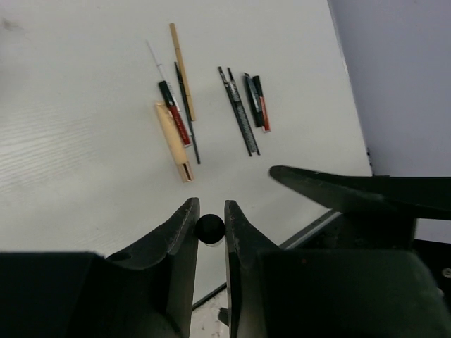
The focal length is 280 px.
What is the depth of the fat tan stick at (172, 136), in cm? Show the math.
True span ≈ 12.5 cm
Edges: (159, 102), (190, 181)
Span in the image = sqrt((190 - 159)^2 + (181 - 102)^2) = 85 px
Distance from the camera = focal length * true span / span in the image = 280 * 12.5 / 85 = 41.2 cm
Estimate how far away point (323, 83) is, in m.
0.602
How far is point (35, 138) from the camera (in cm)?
32.9
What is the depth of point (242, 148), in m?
0.485
